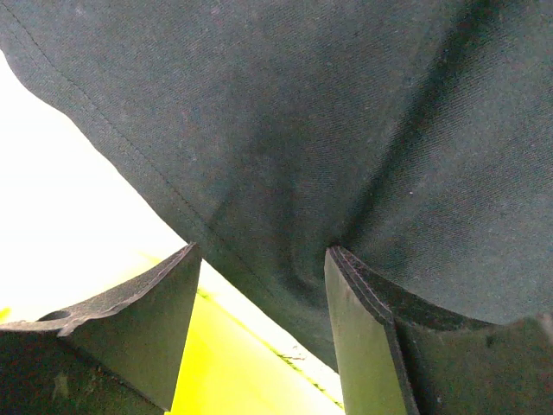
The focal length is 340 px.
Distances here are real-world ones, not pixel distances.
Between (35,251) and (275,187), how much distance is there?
18.4cm

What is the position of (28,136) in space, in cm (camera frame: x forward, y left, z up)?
(16.4, 12.2, 3.7)

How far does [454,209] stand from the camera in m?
0.120

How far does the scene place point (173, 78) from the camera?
0.126 m

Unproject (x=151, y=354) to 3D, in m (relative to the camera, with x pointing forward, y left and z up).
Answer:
(0.088, 0.033, -0.037)

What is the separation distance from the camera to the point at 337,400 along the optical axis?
0.721ft

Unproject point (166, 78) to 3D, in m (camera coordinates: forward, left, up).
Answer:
(0.127, 0.042, 0.050)

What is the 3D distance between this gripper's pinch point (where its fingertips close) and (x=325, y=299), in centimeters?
4.3

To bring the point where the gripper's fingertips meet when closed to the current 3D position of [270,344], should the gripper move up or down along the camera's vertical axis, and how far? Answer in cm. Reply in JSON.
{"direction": "down", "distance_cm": 6.1}

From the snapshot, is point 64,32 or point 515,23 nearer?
point 515,23

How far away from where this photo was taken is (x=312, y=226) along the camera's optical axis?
0.465 ft

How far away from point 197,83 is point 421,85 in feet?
0.253

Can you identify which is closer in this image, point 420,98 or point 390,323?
point 390,323

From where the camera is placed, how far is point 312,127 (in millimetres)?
120

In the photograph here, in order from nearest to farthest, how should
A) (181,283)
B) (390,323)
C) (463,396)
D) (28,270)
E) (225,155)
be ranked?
(463,396)
(390,323)
(181,283)
(225,155)
(28,270)

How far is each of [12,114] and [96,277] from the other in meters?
0.109

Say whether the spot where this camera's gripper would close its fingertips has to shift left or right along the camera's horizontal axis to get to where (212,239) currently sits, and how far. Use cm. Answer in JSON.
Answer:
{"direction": "left", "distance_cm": 2.6}

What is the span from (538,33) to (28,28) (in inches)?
6.80

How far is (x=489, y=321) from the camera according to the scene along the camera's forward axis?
14.8cm

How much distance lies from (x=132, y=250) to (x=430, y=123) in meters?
0.164

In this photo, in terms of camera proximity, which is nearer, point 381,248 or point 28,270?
point 381,248

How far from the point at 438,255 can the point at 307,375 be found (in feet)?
0.416

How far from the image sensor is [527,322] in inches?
1.40

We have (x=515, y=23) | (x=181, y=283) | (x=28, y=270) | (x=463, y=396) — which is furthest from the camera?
(x=28, y=270)

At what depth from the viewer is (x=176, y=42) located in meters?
0.118

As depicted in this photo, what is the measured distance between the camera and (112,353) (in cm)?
6.7

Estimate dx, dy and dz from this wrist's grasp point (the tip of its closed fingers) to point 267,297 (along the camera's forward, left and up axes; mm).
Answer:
(28, 0, -26)
